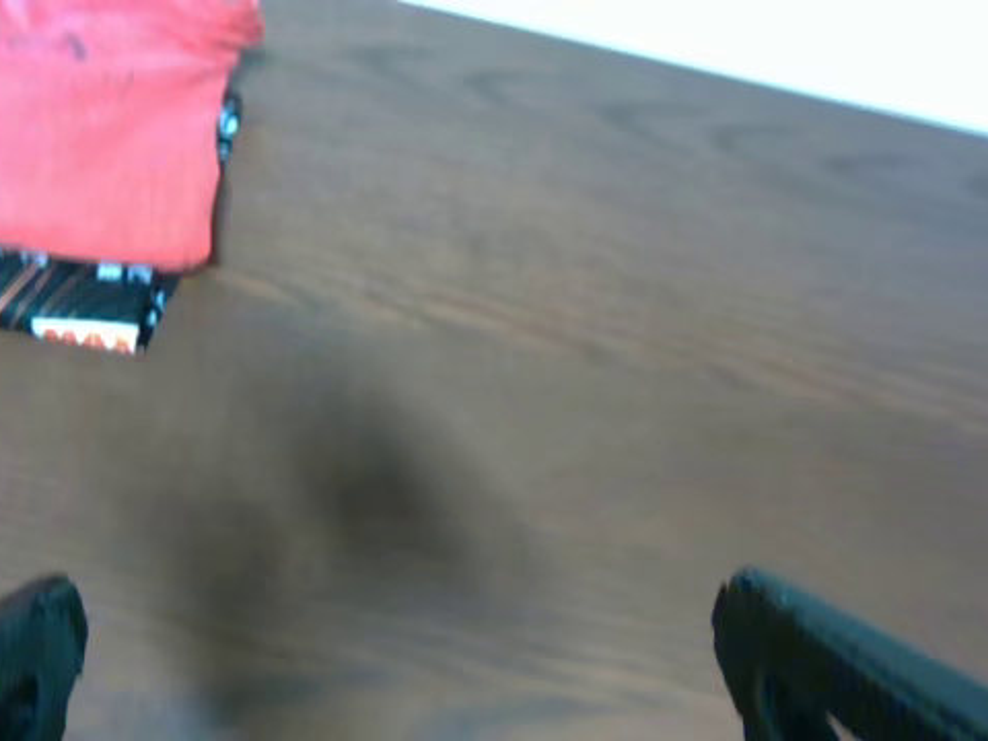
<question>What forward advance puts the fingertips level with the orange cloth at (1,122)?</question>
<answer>Around 26.6 centimetres</answer>
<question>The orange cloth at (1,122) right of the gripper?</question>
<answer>No</answer>
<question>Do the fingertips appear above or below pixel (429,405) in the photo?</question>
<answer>Below</answer>
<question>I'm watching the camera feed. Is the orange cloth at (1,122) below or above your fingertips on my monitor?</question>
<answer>Above</answer>
